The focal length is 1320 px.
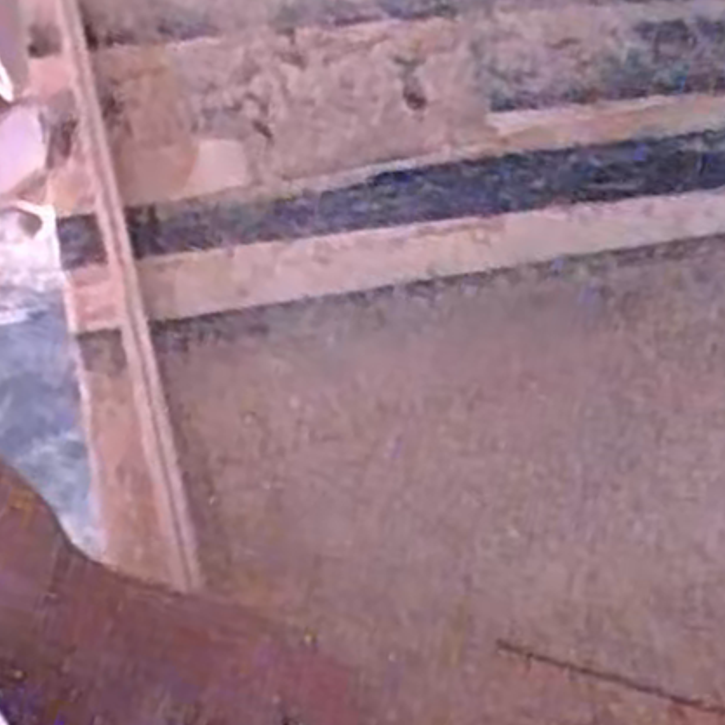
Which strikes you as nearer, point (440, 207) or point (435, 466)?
point (435, 466)

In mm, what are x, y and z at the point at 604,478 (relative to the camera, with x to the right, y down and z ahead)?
(104, 50, 570)

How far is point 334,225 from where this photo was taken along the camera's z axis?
2.133ft

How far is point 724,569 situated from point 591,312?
0.449 feet

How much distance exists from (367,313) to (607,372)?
0.115 metres

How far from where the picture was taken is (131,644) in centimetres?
46.4

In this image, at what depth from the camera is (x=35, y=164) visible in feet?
5.145

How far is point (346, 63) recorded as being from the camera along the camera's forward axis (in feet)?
2.321

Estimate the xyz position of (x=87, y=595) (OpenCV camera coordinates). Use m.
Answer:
(-0.092, 0.078, 0.464)

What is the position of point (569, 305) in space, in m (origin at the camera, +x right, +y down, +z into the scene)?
(0.098, -0.027, 0.618)

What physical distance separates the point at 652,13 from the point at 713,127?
0.086 m

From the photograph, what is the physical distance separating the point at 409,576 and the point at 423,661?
0.117ft

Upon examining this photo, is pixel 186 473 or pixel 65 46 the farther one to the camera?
pixel 65 46

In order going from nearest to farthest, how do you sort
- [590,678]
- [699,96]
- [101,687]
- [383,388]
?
1. [101,687]
2. [590,678]
3. [383,388]
4. [699,96]

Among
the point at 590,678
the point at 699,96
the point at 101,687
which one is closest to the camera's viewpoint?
the point at 101,687

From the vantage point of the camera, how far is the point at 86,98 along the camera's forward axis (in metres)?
0.681

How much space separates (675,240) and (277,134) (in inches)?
8.26

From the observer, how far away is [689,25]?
28.04 inches

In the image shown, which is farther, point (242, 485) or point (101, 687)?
point (242, 485)

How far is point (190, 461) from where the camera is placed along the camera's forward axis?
1.891ft

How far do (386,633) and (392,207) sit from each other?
217 mm

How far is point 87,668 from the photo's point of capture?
0.458m

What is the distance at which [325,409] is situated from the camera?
592 mm
